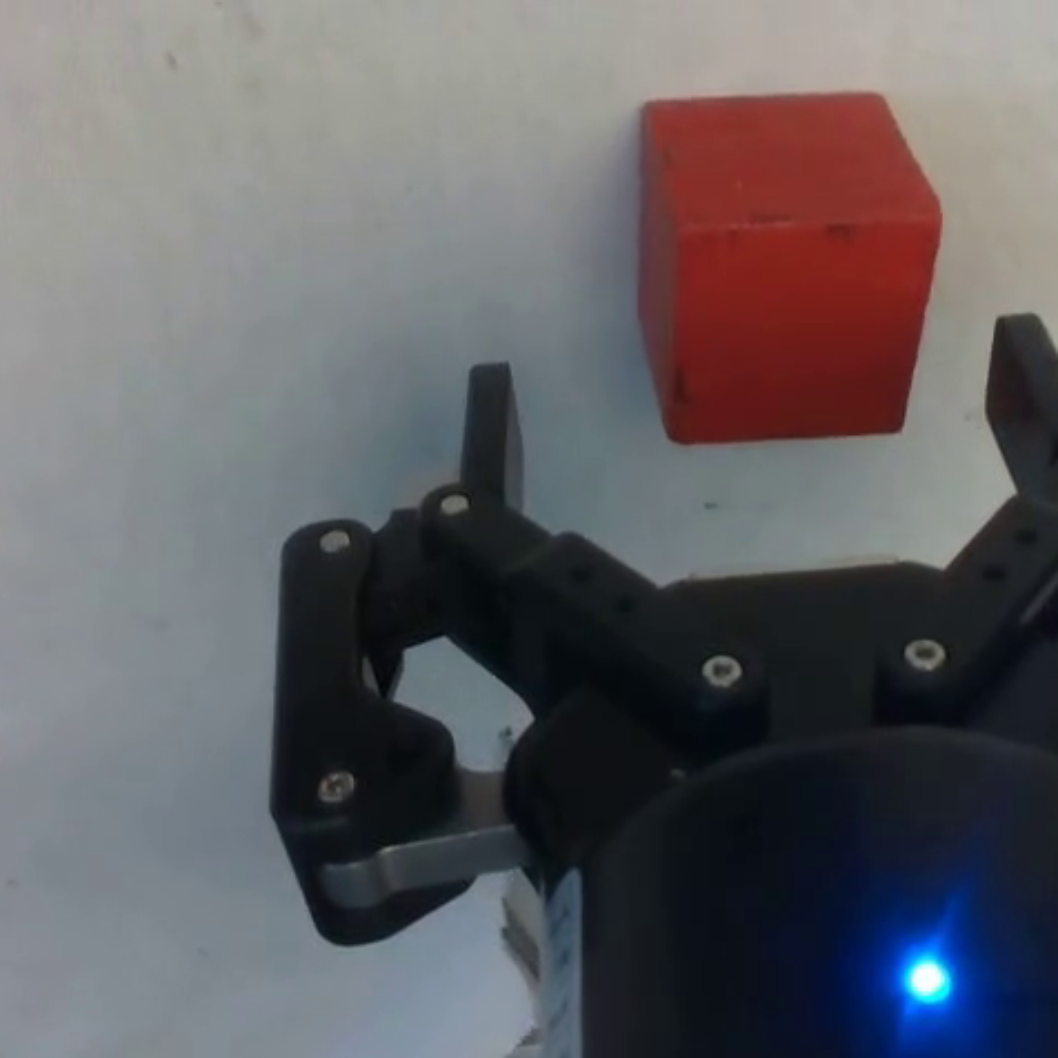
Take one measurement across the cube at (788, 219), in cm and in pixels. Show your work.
True size ~ 6.8 cm
Edge pixels: (784, 96), (796, 436)
Size in the image = sqrt((796 - 784)**2 + (436 - 96)**2) = 340 px
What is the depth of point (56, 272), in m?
0.288
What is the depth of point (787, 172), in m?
0.251
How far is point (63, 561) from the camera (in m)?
0.345
